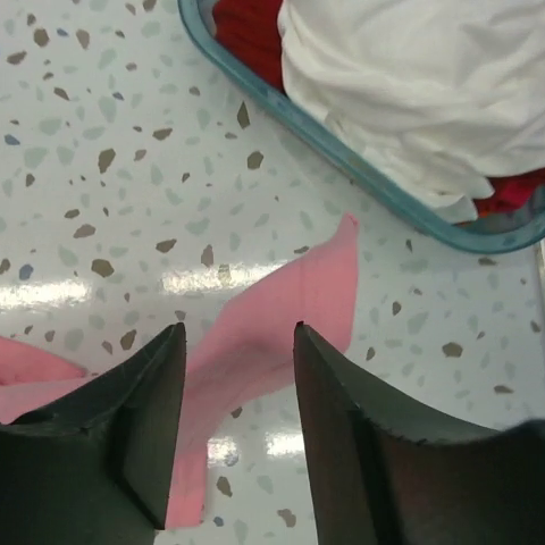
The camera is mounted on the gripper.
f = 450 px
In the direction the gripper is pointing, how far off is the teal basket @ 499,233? 16 cm
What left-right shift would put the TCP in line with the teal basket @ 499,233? 20 cm right
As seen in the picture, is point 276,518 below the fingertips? yes
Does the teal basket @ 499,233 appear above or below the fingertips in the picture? above
